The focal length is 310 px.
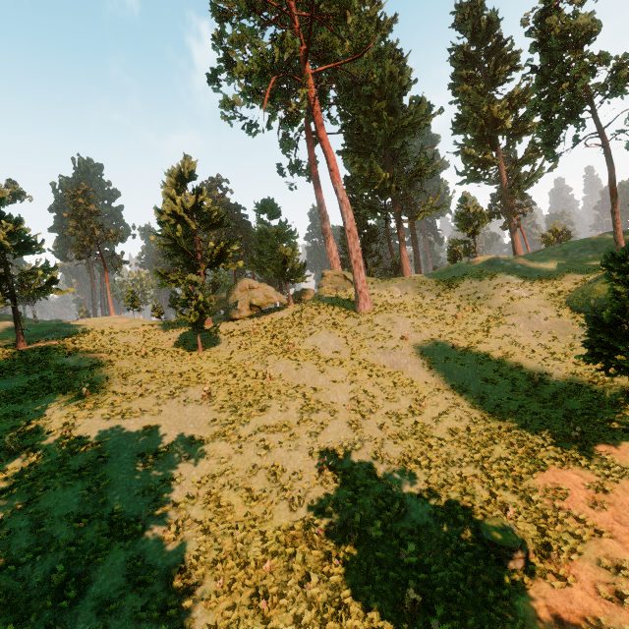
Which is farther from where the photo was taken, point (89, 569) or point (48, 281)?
point (48, 281)

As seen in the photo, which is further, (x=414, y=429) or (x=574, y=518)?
(x=414, y=429)

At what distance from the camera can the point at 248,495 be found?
42.1 feet

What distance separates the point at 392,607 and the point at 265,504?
215 inches

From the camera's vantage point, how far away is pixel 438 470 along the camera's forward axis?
13.7m

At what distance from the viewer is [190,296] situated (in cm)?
2431

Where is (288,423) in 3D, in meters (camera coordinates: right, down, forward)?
(-1.33, 5.55, 16.08)

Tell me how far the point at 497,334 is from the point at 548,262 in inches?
647

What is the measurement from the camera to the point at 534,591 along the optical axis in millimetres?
9375

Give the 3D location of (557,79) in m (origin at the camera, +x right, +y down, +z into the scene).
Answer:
(19.99, -19.34, 25.84)

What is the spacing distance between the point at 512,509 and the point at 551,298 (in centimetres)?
2187

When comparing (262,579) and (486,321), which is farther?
(486,321)

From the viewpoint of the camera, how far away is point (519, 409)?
56.7 ft

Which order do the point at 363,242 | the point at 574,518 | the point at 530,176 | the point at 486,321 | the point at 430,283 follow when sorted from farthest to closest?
the point at 363,242, the point at 530,176, the point at 430,283, the point at 486,321, the point at 574,518

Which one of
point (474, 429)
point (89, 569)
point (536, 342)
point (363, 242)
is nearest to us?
point (89, 569)

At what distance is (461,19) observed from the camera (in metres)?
47.8

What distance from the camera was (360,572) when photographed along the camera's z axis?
10039mm

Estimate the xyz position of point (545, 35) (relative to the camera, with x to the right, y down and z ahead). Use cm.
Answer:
(1936, -2331, 2631)

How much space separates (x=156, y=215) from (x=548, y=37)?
36.2 m

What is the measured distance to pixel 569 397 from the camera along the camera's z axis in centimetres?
1770

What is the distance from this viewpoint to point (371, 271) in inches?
1923

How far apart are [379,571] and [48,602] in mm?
9373

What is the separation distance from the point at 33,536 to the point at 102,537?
211cm
